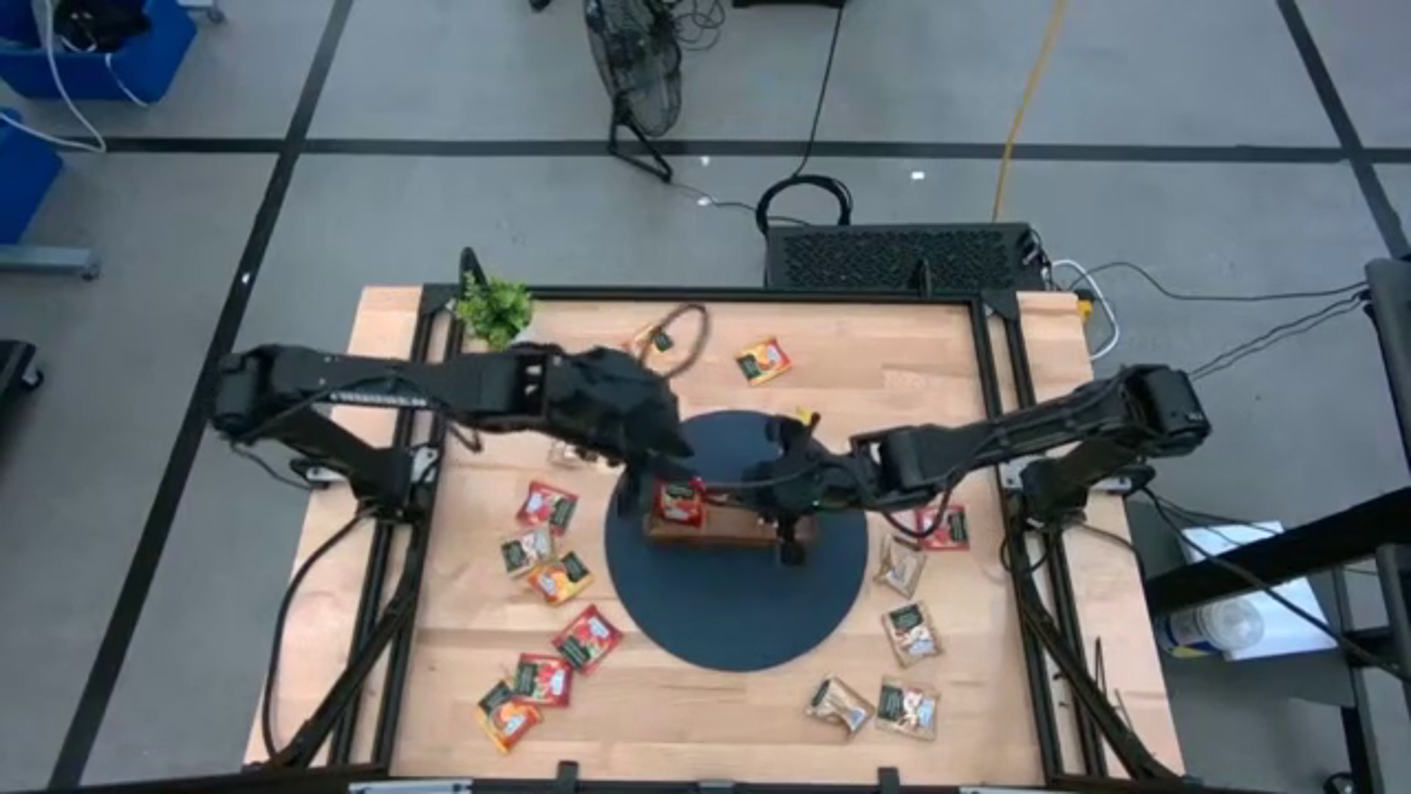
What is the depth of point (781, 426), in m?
0.824
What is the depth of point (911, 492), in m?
0.697
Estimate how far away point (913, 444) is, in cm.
70.6
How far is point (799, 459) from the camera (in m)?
0.700
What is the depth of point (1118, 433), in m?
0.651
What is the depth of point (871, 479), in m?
0.707
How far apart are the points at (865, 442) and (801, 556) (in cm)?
16.6
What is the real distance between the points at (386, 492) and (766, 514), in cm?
49.3
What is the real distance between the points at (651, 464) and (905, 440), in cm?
26.4
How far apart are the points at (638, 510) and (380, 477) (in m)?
0.383
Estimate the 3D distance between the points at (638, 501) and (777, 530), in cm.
18.2
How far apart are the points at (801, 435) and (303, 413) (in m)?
0.555
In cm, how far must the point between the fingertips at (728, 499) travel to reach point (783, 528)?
9.7
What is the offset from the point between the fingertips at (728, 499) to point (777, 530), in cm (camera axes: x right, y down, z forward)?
5.3, 2.4, -7.9
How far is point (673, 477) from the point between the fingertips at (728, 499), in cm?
11.6
